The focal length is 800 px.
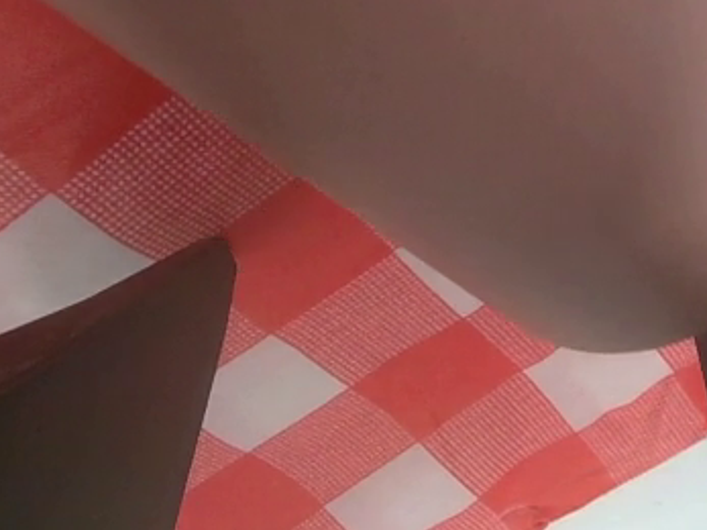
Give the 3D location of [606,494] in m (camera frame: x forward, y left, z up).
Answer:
(0.248, -0.078, -0.070)

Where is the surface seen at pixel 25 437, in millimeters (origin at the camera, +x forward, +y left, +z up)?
(92, 34, -18)

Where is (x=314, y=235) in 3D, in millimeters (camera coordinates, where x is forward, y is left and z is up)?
(164, 7, 6)

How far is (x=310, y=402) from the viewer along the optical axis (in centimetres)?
19.6

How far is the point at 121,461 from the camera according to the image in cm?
11.5

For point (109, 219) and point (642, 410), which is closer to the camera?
point (109, 219)

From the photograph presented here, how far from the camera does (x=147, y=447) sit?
12.5cm

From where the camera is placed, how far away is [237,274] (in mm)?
167

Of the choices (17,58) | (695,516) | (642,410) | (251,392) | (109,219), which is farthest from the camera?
(695,516)

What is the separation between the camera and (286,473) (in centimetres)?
21.1

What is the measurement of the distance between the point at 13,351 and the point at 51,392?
1.3 cm

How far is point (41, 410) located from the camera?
0.095 meters

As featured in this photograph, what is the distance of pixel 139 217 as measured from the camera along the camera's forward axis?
0.155 m

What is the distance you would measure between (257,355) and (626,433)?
0.110m

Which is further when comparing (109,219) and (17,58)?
(109,219)

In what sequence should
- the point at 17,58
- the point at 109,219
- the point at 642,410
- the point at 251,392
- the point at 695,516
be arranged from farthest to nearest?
the point at 695,516, the point at 642,410, the point at 251,392, the point at 109,219, the point at 17,58

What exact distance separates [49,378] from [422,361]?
0.108 metres

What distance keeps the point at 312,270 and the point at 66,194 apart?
0.049 m

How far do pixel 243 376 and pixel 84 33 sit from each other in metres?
0.084

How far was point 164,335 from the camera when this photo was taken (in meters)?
0.129

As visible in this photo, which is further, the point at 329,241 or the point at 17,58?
the point at 329,241

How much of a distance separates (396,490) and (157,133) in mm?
120

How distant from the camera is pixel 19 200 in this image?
149mm
